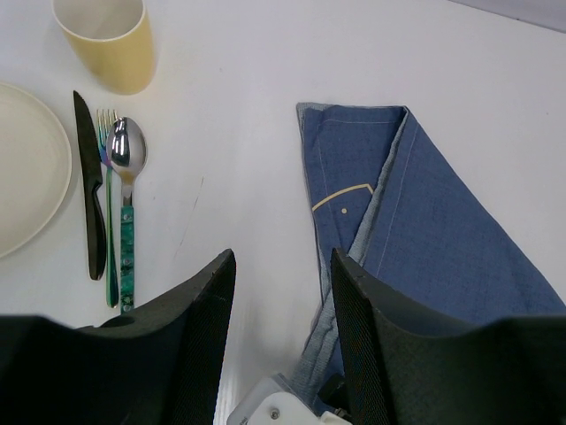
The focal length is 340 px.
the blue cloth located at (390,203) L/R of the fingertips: Right.
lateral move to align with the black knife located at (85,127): Left 218 millimetres.
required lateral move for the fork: Left.
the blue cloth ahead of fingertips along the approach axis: 194 millimetres.
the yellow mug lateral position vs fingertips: Left 186 millimetres.
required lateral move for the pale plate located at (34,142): Left.
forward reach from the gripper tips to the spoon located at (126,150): 197 millimetres.
